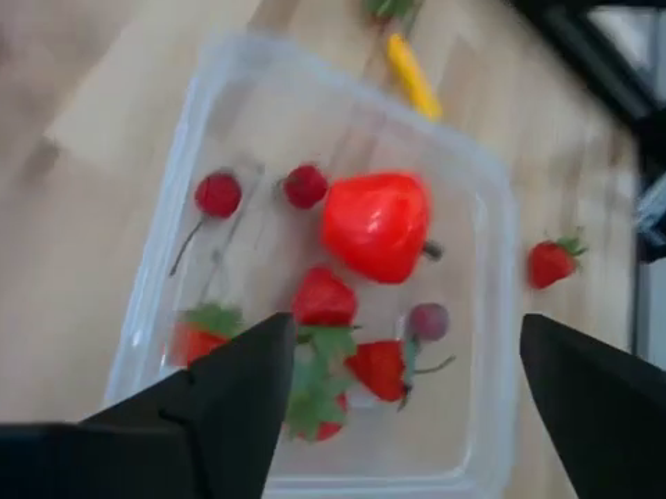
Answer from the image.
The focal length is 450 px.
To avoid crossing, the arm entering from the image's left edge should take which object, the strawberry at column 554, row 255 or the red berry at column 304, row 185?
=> The red berry
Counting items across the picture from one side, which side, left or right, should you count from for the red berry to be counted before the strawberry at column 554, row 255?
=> Left
